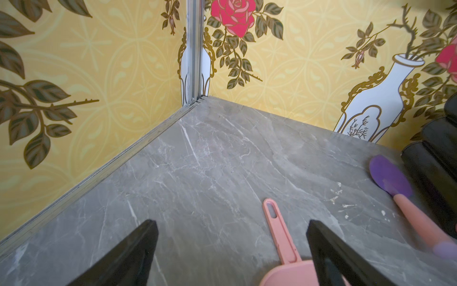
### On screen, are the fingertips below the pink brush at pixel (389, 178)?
yep

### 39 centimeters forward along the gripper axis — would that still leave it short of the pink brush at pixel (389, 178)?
nope

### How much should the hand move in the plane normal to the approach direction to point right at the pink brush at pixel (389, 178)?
right 32 centimeters, then down 12 centimeters

